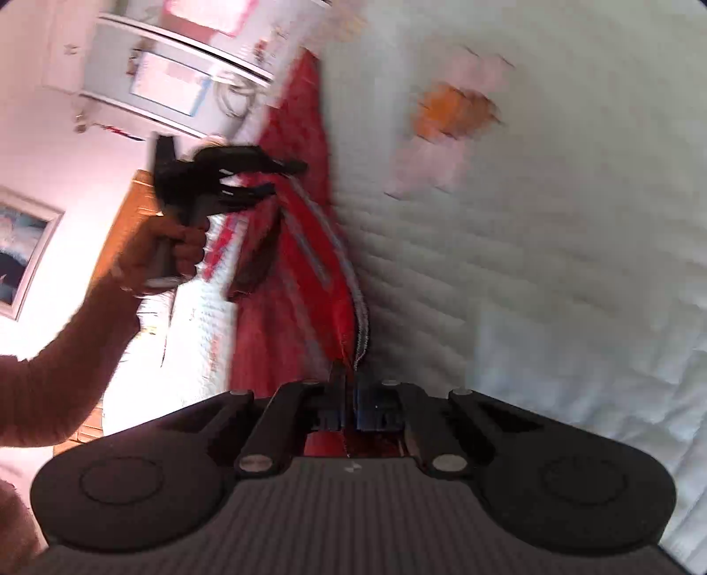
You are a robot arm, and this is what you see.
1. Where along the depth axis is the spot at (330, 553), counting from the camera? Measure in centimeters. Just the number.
3.6
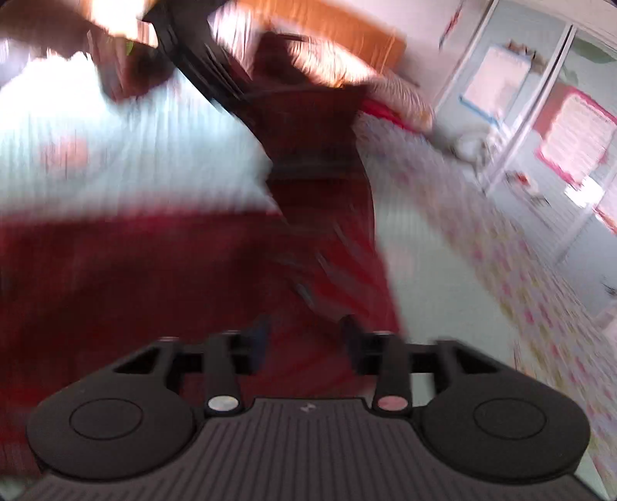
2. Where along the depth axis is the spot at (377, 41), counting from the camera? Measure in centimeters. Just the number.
121.3
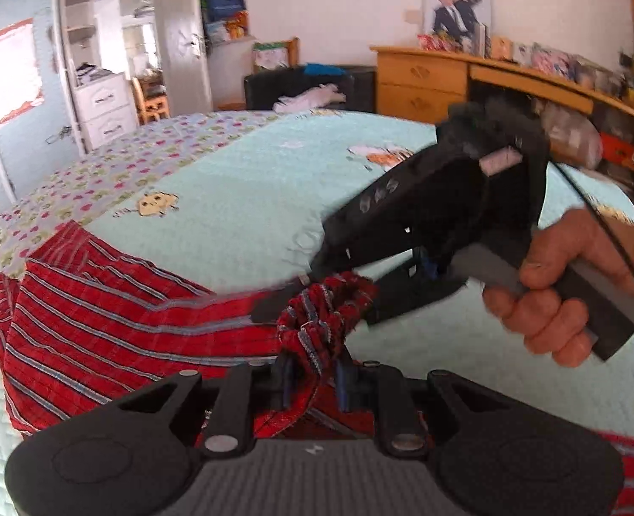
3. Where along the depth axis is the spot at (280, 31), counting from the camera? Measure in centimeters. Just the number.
185.6
